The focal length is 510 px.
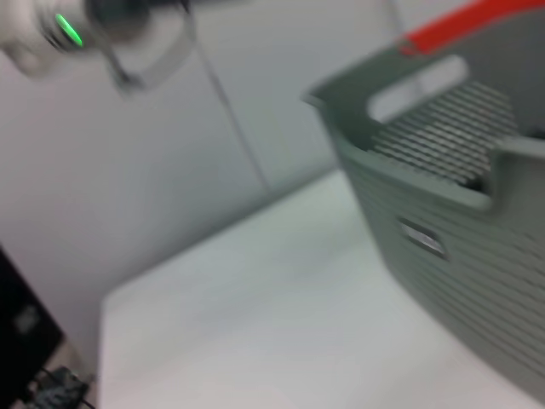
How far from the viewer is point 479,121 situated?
526 millimetres

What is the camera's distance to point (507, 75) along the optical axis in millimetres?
515

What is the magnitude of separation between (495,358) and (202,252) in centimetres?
46.5

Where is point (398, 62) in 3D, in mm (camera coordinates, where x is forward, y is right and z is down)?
(489, 113, -135)

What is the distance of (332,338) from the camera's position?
451 millimetres

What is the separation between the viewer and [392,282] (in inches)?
19.03

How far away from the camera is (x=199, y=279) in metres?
0.658

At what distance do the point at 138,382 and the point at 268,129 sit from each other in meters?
0.410

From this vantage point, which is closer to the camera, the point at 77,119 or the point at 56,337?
the point at 77,119

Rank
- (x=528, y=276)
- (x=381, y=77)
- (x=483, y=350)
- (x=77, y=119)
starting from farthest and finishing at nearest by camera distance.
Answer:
(x=77, y=119)
(x=381, y=77)
(x=483, y=350)
(x=528, y=276)

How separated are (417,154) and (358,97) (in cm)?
9.0

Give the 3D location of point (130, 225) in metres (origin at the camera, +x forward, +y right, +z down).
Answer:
(0.769, -0.219, 0.029)

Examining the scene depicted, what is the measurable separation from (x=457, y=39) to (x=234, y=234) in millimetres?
390

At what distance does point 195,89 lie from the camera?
733 millimetres

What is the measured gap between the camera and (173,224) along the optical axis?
784mm

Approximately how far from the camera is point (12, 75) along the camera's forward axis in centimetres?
67.0

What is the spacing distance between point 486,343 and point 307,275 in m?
0.245

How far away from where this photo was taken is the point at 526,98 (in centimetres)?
52.1

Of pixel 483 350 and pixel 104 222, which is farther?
pixel 104 222

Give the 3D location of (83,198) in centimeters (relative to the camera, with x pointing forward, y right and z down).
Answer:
(74.1, -27.8, -1.0)

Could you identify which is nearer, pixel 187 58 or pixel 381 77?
pixel 381 77

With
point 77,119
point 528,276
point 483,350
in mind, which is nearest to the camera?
point 528,276

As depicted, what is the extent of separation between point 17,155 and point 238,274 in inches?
13.73
